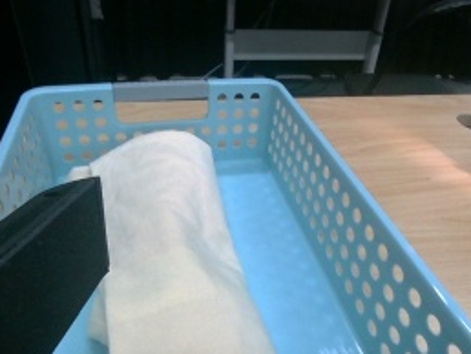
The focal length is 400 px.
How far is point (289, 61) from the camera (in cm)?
218.9
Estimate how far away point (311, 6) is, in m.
2.013
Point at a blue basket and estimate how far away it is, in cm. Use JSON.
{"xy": [384, 250], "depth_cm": 21.5}
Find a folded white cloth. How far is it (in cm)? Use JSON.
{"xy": [174, 250], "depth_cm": 22.9}
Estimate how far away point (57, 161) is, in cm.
34.0
